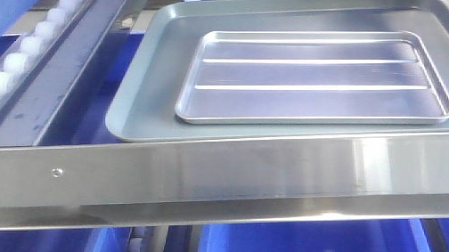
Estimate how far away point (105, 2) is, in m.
0.56
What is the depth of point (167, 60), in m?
0.47
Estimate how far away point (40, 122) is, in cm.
36.3
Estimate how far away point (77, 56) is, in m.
0.45
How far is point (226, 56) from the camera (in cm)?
46.5
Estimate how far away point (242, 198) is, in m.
0.36
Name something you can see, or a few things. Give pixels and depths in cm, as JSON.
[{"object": "silver ribbed metal tray", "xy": [230, 77], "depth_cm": 43.3}, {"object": "steel front shelf rail", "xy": [387, 175], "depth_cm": 35.4}]
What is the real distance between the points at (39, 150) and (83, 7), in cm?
34.6
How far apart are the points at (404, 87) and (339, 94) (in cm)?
6.2
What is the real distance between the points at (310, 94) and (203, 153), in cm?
11.9
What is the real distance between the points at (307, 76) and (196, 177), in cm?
19.1
